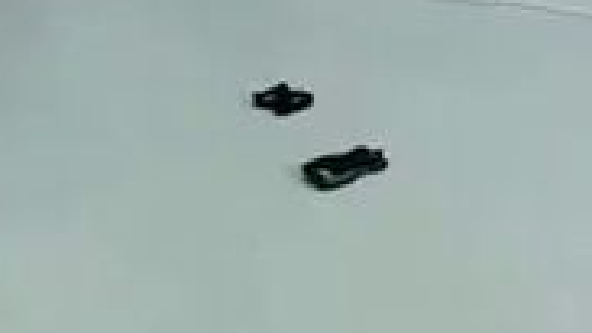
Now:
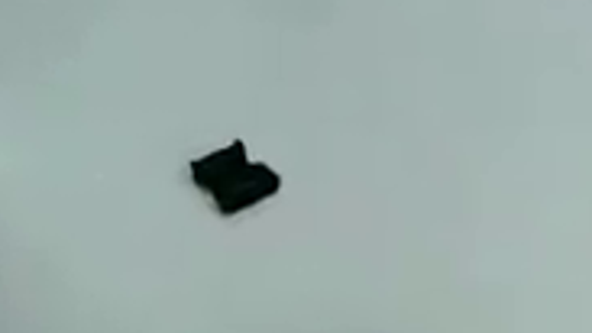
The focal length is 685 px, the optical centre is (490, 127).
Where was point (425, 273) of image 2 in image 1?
[409, 131]
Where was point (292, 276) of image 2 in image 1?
[329, 137]
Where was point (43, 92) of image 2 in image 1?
[115, 78]
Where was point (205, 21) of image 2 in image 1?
[226, 37]
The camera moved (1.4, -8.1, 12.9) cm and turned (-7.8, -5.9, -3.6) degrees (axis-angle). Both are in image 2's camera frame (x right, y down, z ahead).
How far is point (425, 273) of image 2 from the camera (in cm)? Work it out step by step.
In image 1: (409, 131)
Lens distortion: small
Corrected for the turn = (409, 131) rotated by (7.8, 5.9, 3.6) degrees = (482, 35)
Shift in y = 35 - 273 = -238 px
Pixels from centre = 35 - 127 = -92 px
Depth = (focal length · move down - pixels from centre · move ahead) / shift = (685 · (-8.1) - (-92) · 12.9) / (-238) = (-5548.5 - (-1186.8)) / (-238) = -4361.7 / (-238) = 18.3 cm
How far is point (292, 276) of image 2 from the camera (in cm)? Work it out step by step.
In image 1: (329, 137)
Lens distortion: too large to triangulate
Estimated depth ≈ 17.7 cm
